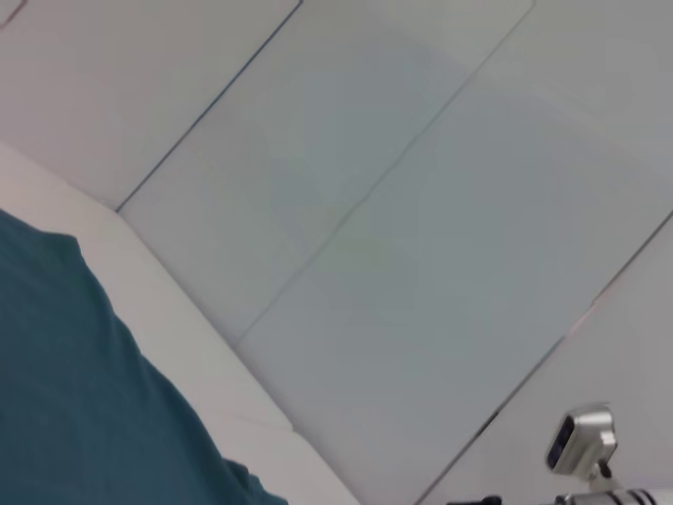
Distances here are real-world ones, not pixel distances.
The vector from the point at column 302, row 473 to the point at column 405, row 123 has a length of 574 mm.
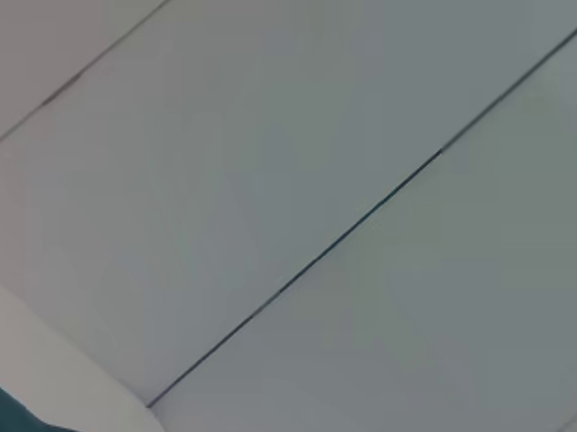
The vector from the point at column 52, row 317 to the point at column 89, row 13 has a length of 321 mm.
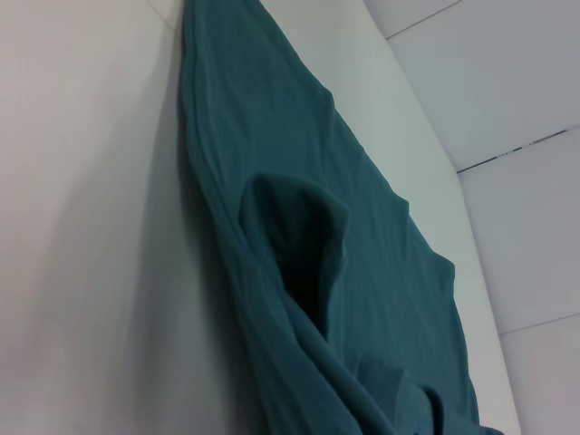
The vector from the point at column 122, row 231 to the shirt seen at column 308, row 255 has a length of 131 mm.
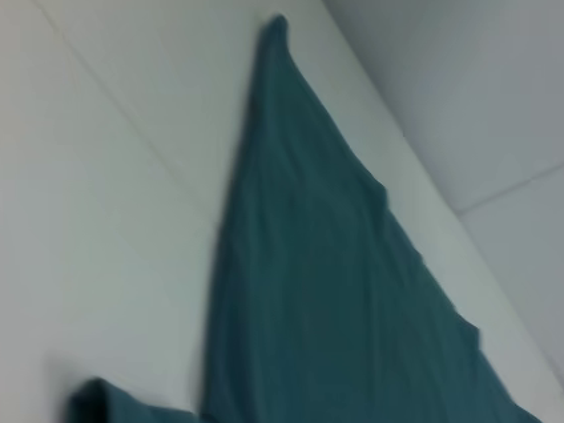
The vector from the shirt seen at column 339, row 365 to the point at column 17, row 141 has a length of 249 mm.
